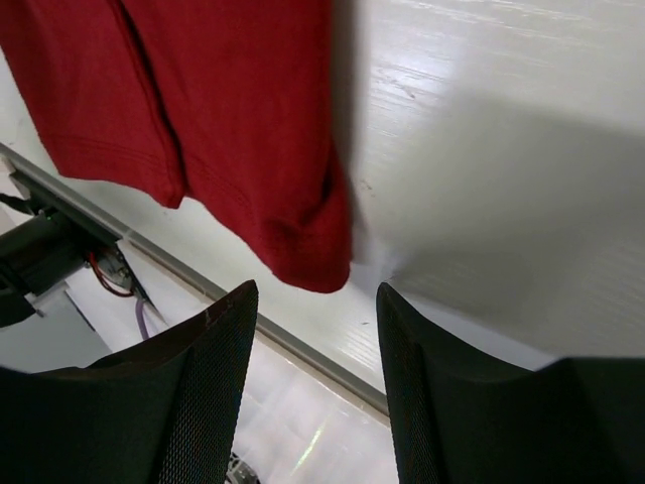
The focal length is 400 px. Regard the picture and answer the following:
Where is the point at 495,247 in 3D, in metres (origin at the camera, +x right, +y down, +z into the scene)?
(0.046, 0.002, 0.111)

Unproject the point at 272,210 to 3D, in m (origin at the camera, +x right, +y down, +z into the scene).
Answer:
(-0.021, -0.010, 0.140)

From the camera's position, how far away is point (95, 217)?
332mm

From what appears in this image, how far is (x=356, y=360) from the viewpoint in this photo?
20.6 centimetres

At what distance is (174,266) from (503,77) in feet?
0.838

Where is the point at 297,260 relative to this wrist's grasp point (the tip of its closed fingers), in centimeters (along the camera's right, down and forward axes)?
(-0.7, -1.1, 0.1)

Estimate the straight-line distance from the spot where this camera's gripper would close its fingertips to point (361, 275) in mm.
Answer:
21

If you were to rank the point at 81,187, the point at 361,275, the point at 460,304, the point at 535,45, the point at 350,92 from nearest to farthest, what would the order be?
the point at 535,45, the point at 350,92, the point at 460,304, the point at 361,275, the point at 81,187

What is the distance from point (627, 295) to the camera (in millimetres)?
96

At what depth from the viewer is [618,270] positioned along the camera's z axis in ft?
0.308

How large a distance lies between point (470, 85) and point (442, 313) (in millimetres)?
81

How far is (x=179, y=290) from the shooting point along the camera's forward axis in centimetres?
29.2

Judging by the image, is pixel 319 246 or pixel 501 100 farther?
pixel 319 246

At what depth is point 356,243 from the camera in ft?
0.486

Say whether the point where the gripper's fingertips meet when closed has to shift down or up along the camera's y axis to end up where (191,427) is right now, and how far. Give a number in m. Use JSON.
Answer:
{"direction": "down", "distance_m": 0.020}

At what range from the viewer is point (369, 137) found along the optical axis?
0.115m

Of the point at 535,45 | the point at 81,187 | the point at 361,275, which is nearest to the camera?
the point at 535,45

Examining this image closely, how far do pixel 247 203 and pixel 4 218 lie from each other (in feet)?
2.016

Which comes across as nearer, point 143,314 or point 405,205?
point 405,205

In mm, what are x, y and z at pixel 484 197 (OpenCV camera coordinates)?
(40, -11, 104)

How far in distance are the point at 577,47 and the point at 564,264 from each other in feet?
0.174

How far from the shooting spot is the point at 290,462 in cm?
40.7

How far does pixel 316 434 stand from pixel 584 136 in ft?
0.939

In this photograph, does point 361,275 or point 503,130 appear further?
point 361,275

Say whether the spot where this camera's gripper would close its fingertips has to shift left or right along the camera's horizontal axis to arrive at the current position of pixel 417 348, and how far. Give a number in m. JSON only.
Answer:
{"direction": "right", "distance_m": 0.025}

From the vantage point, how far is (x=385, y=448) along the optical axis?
235mm

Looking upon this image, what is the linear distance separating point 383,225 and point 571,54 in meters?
0.072
